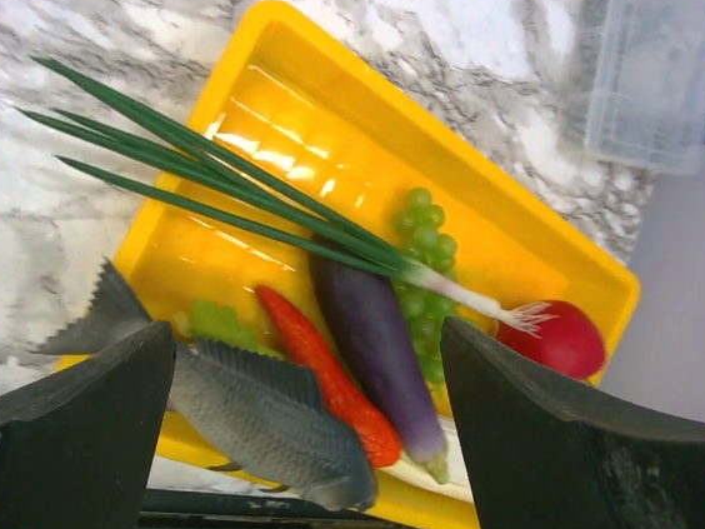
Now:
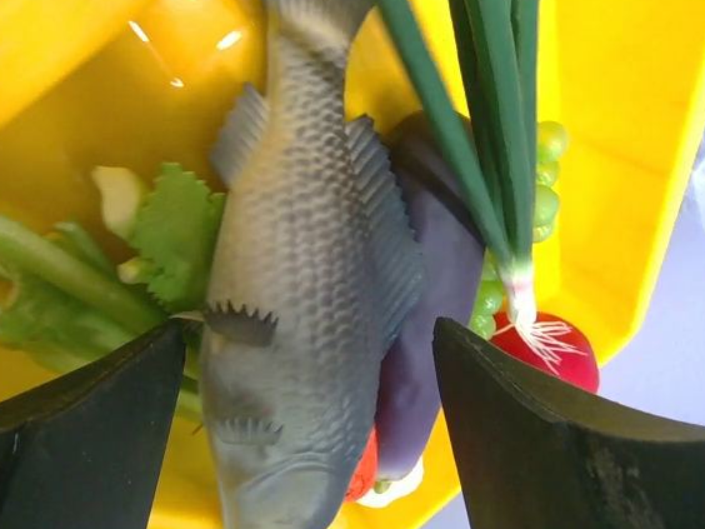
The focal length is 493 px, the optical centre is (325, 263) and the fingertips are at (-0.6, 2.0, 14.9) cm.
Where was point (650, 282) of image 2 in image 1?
[595, 248]
